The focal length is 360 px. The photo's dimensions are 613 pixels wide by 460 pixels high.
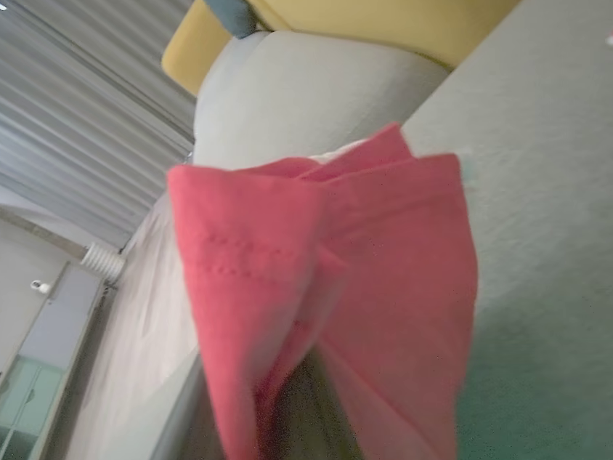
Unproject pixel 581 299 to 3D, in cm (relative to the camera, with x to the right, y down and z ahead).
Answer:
(11.3, 2.9, 16.0)

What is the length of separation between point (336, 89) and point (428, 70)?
0.129 meters

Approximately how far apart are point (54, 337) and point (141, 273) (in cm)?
71.7

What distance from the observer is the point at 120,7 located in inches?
114.35

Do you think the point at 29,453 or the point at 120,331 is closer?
the point at 29,453

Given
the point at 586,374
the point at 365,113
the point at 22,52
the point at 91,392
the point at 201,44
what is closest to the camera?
the point at 586,374

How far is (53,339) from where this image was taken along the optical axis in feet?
7.077

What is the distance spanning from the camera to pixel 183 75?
2.513 meters

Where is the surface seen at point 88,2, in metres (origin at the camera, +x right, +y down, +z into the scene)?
(-1.811, -1.916, 2.828)

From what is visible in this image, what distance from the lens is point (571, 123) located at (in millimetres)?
209

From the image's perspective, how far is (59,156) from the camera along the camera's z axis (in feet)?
10.866

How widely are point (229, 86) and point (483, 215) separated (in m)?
1.411

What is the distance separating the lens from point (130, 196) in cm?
367.7

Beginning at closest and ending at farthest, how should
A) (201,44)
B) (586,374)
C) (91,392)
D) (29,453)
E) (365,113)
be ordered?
(586,374), (365,113), (29,453), (91,392), (201,44)

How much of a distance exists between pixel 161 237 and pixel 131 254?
87.7 cm

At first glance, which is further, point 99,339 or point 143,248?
point 143,248

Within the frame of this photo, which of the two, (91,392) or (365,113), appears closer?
(365,113)

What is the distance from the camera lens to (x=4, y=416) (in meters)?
1.644

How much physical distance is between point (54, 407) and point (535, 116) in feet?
8.335

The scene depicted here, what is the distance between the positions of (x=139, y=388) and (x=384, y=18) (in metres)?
1.628

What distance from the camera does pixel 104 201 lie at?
143.13 inches

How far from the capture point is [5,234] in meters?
2.810

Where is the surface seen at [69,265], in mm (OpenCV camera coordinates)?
(-1977, 293, 2743)
